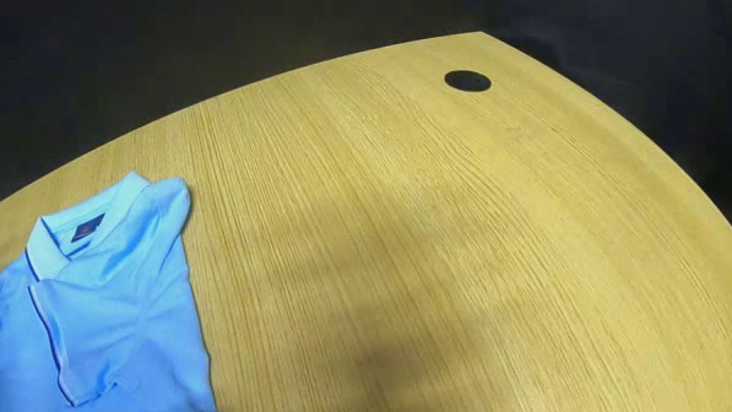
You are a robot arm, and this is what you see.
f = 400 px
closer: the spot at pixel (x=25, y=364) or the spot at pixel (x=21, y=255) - the spot at pixel (x=25, y=364)
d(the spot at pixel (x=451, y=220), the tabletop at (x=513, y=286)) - 3in
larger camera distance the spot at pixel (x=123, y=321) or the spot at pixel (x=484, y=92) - the spot at pixel (x=484, y=92)
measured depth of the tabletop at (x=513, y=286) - 10in
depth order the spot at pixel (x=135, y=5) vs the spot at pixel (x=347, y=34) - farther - the spot at pixel (x=347, y=34)
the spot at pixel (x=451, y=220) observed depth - 12in
